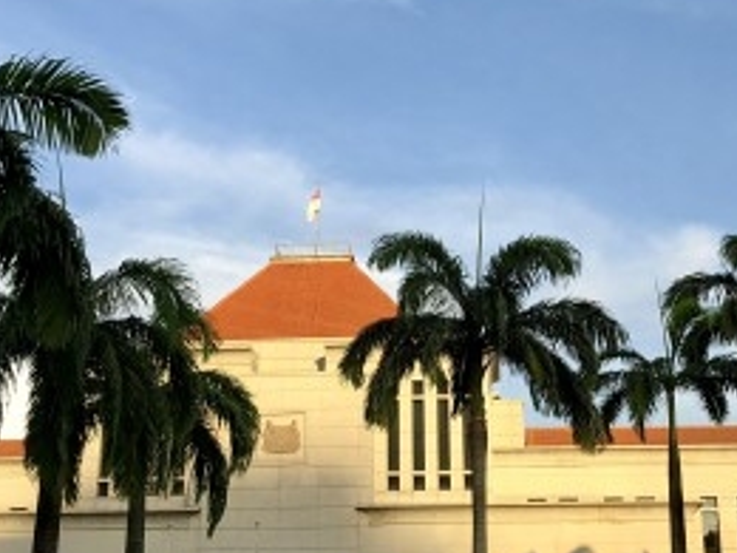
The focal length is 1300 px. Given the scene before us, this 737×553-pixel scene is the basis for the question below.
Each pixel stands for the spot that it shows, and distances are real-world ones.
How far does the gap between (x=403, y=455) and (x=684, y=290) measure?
2004 cm

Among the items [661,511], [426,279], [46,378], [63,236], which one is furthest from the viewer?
[661,511]

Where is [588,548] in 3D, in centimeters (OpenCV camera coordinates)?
(822, 1016, 4880)

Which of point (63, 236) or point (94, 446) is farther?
point (94, 446)

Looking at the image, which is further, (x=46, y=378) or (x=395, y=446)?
(x=395, y=446)

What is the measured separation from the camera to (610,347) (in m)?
32.1

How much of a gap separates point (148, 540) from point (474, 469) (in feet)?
73.1

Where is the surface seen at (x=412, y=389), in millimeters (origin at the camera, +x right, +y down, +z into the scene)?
(1766, 4517, 52060)

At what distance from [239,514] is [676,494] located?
69.3 feet

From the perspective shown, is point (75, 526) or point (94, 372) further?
point (75, 526)

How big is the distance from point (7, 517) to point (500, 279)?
2916cm

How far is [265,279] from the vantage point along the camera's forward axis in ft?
193

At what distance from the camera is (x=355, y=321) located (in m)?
55.4

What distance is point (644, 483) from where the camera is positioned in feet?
189

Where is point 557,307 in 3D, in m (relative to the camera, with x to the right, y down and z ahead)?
(4.58, 0.76, 31.56)

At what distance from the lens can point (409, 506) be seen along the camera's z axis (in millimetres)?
50176

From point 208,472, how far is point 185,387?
4.53m

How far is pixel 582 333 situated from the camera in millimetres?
31345

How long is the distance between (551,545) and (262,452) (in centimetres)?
1168

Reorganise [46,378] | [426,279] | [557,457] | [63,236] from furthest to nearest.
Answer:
[557,457] → [426,279] → [46,378] → [63,236]

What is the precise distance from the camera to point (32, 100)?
1581 centimetres

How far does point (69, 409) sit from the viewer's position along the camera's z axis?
2010 centimetres

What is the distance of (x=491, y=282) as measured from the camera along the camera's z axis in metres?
31.8
